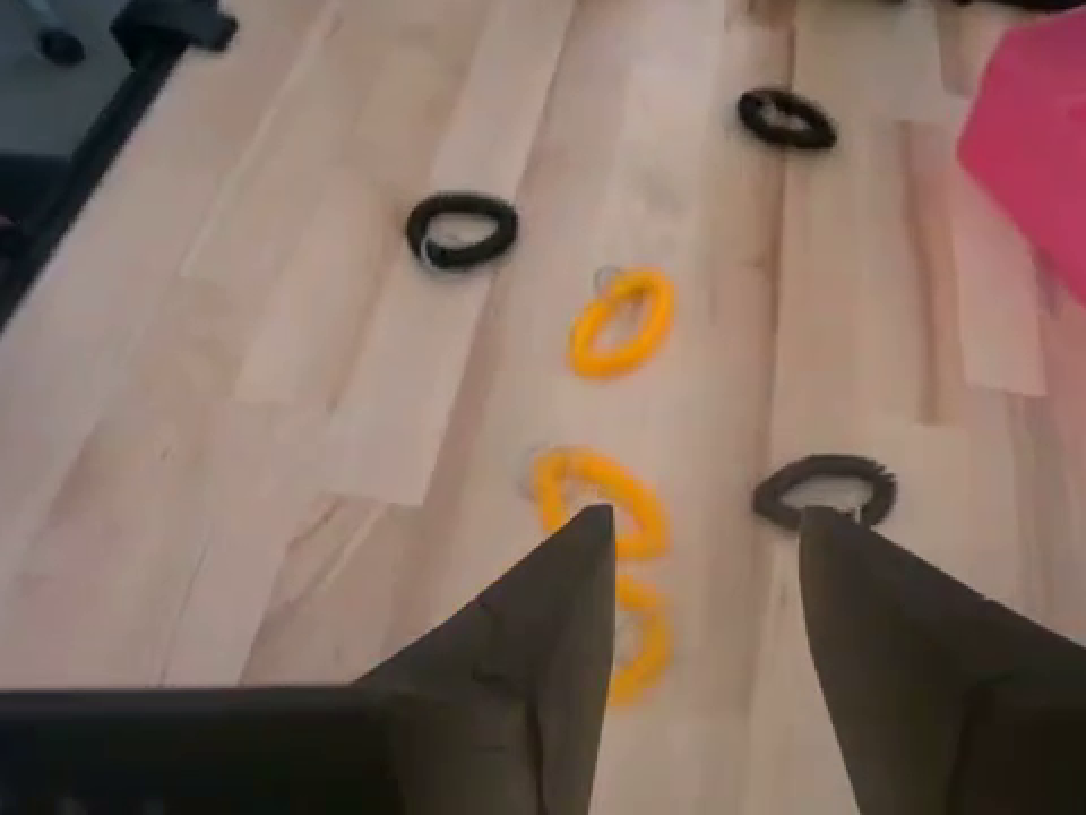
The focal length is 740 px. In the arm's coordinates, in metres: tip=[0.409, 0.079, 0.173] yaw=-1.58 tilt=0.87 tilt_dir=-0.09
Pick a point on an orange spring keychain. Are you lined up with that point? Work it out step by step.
Orange spring keychain: pixel (639, 284)
Going straight down, the gripper lands at: (626, 703)
Offset right in the image ≈ 0.002 m
Offset up in the image ≈ 0.189 m
Image right, in the arm's axes = (cos(yaw), sin(yaw)) = (cos(-1.58), sin(-1.58)) = (-0.009, -1.000)
Image up, in the arm's axes = (-sin(yaw), cos(yaw)) = (1.000, -0.009)
Move = offset right × image right + offset up × image up = 0.002 × (-0.009, -1.000) + 0.189 × (1.000, -0.009) = (0.189, -0.004) m
Target = tip + move = (0.409, 0.079) + (0.189, -0.004) = (0.598, 0.075) m
Distance to move = √(0.189² + (-0.004)²) = 0.189 m
Lined up (within 0.02 m)? 0.189 ≥ 0.02, so no
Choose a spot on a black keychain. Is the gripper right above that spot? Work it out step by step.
Black keychain: pixel (449, 259)
Going straight down, the gripper lands at: (626, 703)
Offset right in the image ≈ -0.088 m
Offset up in the image ≈ 0.193 m
Image right, in the arm's axes = (cos(yaw), sin(yaw)) = (cos(-1.58), sin(-1.58)) = (-0.009, -1.000)
Image up, in the arm's axes = (-sin(yaw), cos(yaw)) = (1.000, -0.009)
Move = offset right × image right + offset up × image up = -0.088 × (-0.009, -1.000) + 0.193 × (1.000, -0.009) = (0.194, 0.086) m
Target = tip + move = (0.409, 0.079) + (0.194, 0.086) = (0.603, 0.165) m
Distance to move = √(0.194² + 0.086²) = 0.212 m
Lined up (within 0.02 m)? 0.212 ≥ 0.02, so no
